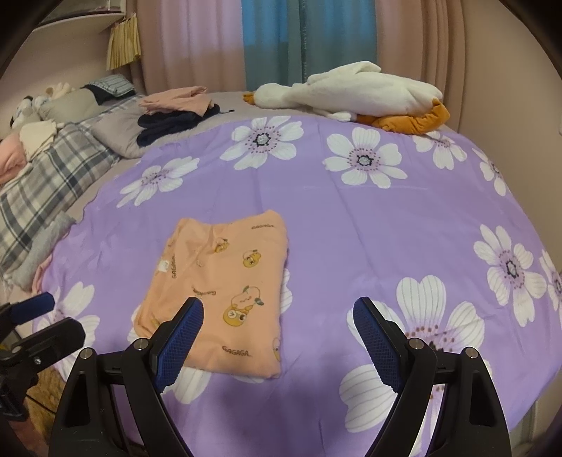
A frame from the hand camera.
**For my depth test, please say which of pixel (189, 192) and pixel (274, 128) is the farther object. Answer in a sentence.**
Pixel (274, 128) is the farther one.

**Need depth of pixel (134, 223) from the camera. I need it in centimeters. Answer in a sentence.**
The depth is 39.3 cm.

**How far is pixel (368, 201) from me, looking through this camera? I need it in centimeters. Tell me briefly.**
40.4 cm, roughly.

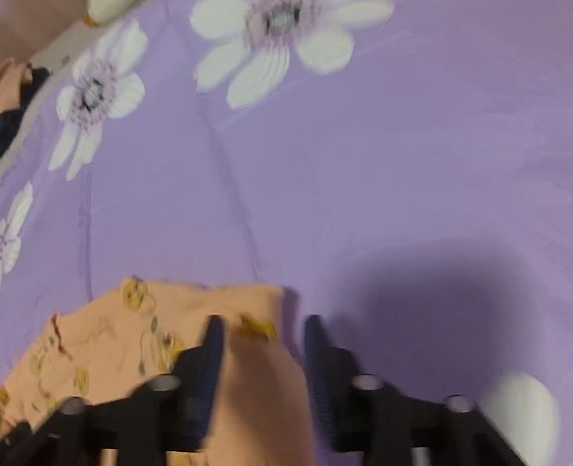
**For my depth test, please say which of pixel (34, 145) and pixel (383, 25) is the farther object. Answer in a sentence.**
Pixel (34, 145) is the farther one.

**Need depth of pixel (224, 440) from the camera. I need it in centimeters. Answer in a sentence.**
The depth is 12.4 cm.

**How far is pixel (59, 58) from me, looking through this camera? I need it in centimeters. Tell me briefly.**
57.4 cm, roughly.

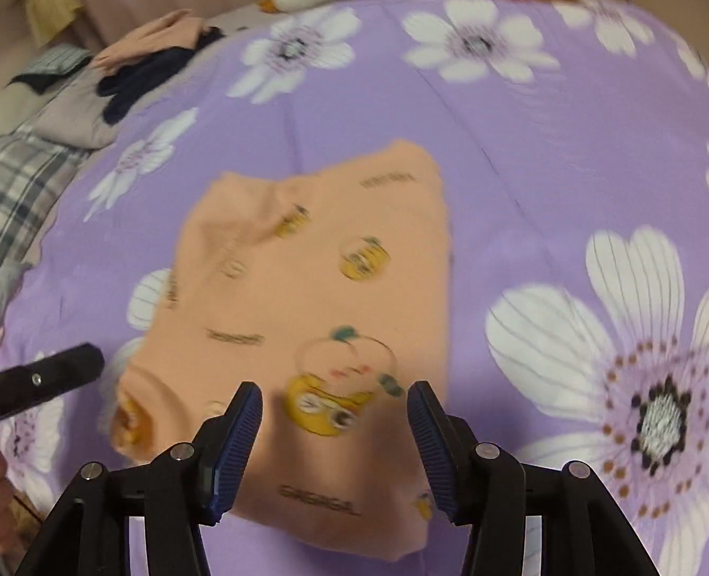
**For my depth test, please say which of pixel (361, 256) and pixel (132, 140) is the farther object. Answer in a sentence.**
Pixel (132, 140) is the farther one.

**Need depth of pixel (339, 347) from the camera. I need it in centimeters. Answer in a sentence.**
The depth is 14.2 cm.

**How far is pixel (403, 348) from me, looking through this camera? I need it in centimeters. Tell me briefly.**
13.9 cm, roughly.

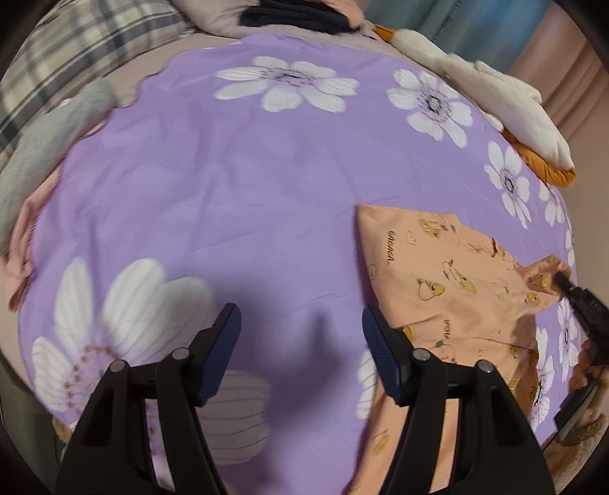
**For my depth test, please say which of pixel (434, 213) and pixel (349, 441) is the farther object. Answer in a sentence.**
Pixel (434, 213) is the farther one.

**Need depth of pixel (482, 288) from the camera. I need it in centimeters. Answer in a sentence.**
The depth is 21.7 cm.

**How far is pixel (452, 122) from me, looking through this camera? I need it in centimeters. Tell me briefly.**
39.9 cm, roughly.

